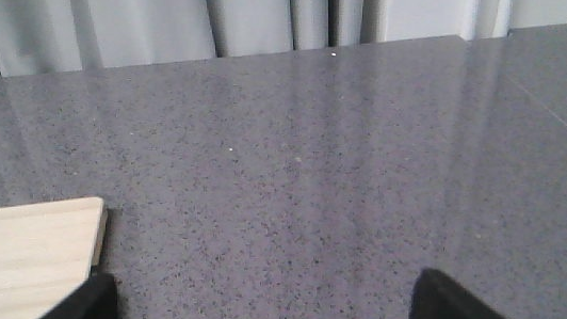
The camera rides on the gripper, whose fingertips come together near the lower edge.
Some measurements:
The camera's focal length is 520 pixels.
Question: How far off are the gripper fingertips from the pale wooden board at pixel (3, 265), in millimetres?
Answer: 333

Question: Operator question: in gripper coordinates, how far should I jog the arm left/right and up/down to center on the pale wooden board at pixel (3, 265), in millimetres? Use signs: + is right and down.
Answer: (-193, 132)

